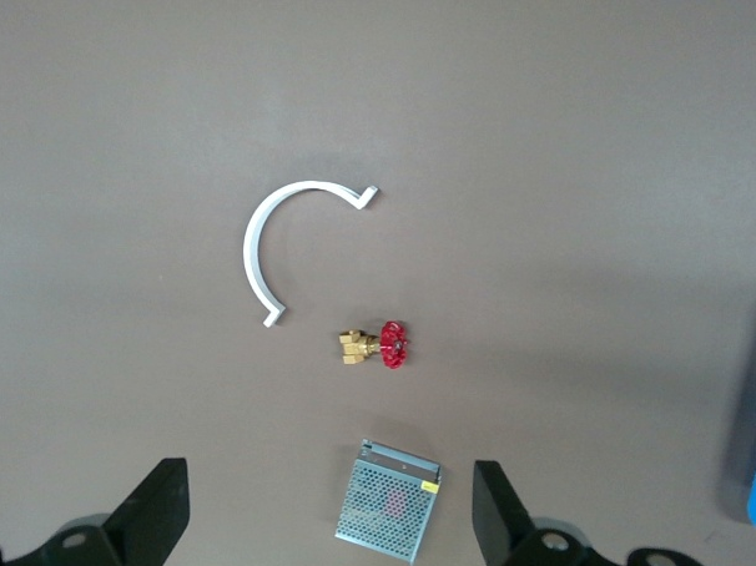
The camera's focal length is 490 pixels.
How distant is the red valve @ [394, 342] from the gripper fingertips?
364 millimeters.

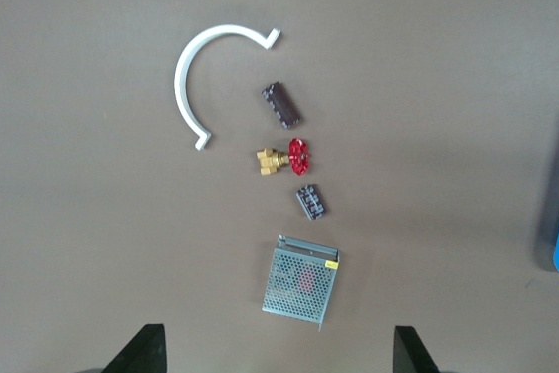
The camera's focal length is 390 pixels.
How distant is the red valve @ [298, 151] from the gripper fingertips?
392 millimeters.

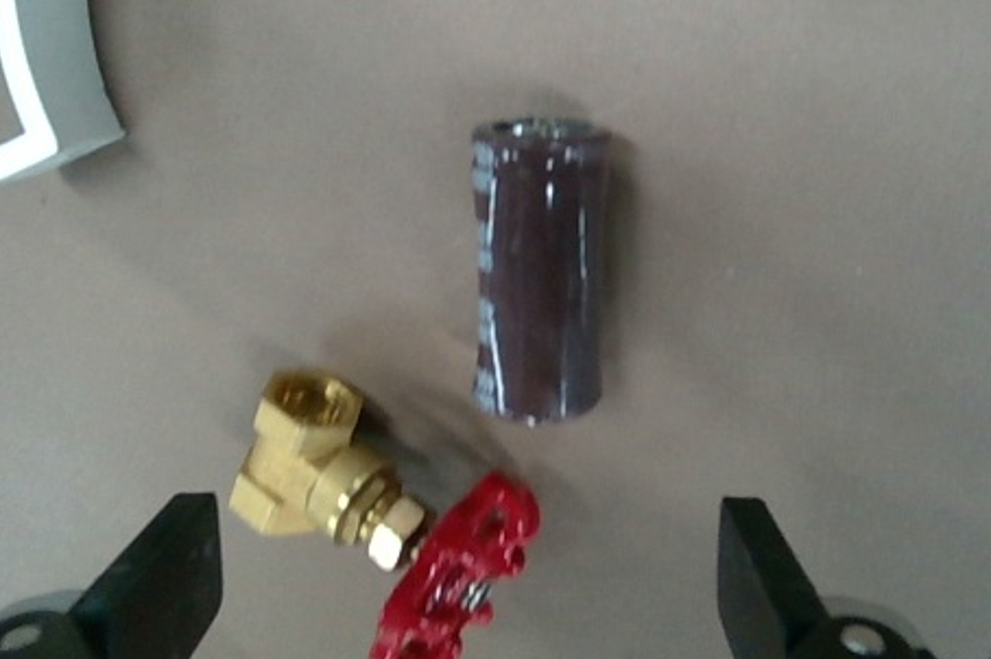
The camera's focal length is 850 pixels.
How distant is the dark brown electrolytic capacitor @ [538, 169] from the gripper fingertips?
74 millimeters.

